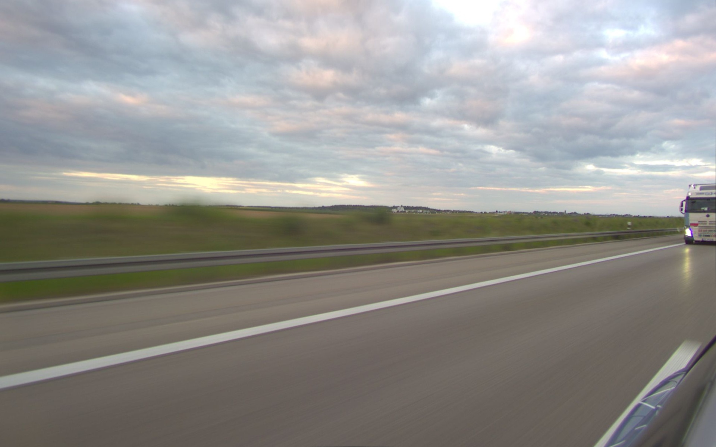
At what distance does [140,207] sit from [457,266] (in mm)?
9425

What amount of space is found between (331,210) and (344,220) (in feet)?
2.25

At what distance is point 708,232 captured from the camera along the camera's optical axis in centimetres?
2354

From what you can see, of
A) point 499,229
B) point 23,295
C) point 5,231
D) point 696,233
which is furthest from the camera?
point 696,233

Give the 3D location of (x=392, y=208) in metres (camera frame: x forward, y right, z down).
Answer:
(16.64, 1.75, -0.46)

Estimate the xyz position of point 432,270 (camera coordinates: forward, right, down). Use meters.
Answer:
(10.51, 2.25, 1.41)

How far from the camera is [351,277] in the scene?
9.17 m

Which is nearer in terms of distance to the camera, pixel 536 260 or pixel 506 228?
pixel 536 260

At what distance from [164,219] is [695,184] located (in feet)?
110

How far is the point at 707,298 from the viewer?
700cm

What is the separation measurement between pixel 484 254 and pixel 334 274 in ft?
25.2

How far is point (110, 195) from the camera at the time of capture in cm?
1003

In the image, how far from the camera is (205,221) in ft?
37.5

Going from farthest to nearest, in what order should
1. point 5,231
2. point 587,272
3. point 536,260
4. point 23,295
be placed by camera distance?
point 536,260 → point 587,272 → point 5,231 → point 23,295

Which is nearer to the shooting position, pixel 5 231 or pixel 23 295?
pixel 23 295

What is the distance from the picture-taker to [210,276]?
334 inches

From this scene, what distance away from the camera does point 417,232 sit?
54.9ft

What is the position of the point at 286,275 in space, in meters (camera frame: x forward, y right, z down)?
(9.09, -1.65, 1.32)

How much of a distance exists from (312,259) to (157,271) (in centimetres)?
392

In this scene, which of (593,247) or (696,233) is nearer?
(593,247)

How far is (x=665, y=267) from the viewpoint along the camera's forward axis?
37.7 feet

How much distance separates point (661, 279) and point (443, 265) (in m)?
5.45

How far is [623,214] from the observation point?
40.0 m
